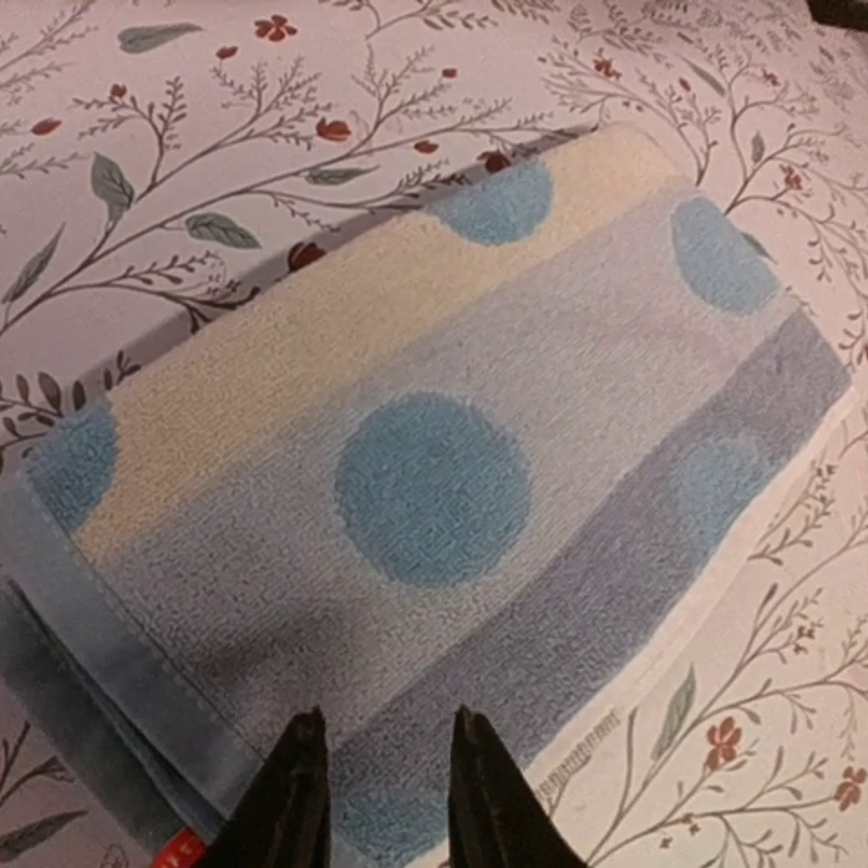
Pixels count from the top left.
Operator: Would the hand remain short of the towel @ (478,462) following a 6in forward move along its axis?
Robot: no
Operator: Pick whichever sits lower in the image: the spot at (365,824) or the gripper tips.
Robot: In the image, the spot at (365,824) appears lower than the gripper tips.
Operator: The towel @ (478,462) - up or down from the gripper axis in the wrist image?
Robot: Needs to go up.
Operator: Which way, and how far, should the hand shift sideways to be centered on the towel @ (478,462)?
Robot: Should be 0.8in right.
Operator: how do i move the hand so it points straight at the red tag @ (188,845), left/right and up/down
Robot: You'd go 1.7in left and 1.5in down.
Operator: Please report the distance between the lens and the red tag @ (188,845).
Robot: Its depth is about 4.1in.
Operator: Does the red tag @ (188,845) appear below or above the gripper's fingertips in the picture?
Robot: The red tag @ (188,845) appears below the gripper's fingertips in the picture.
